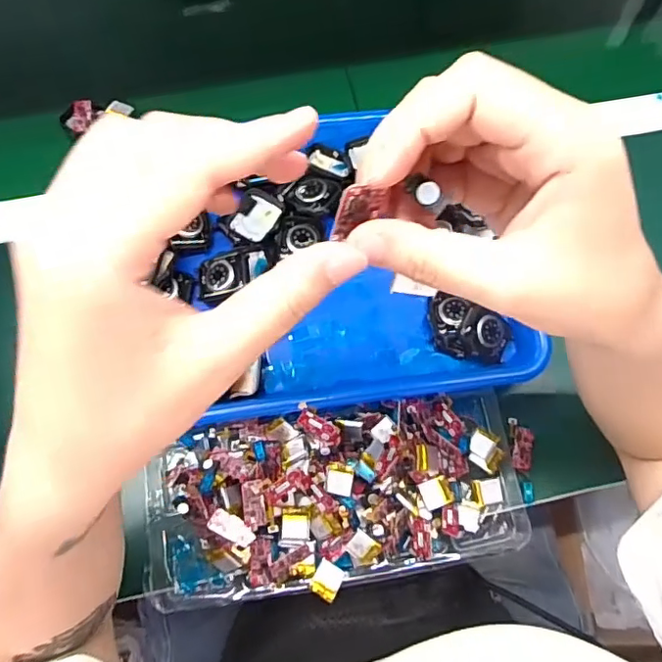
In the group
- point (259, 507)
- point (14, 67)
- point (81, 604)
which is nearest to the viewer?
point (81, 604)

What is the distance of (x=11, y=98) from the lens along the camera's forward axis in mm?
1581

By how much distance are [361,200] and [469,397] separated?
0.905ft

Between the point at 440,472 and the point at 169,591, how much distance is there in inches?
7.94

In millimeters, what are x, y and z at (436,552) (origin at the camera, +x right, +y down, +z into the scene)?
(73, 153, 384)

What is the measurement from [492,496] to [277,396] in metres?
0.171

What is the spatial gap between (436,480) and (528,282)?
231mm

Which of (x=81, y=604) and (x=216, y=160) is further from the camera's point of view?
(x=81, y=604)

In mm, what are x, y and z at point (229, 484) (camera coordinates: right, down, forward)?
(-70, 106, 384)

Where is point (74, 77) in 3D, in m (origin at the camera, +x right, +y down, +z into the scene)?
(-0.776, -0.767, 1.684)

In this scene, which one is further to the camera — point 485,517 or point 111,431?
point 485,517

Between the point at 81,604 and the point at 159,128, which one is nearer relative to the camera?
the point at 159,128

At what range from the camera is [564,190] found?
170 millimetres

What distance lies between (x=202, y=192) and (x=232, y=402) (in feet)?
0.880

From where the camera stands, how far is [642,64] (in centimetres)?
105.4

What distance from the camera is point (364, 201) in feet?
0.600

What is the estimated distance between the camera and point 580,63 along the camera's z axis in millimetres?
1050

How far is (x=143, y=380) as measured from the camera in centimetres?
16.2

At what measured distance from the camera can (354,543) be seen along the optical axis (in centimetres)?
37.2

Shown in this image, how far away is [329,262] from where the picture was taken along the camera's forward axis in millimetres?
162

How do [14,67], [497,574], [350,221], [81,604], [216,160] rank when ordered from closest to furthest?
[216,160], [350,221], [81,604], [497,574], [14,67]

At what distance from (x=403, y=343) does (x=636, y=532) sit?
19.1 centimetres

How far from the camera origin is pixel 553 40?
1.035m
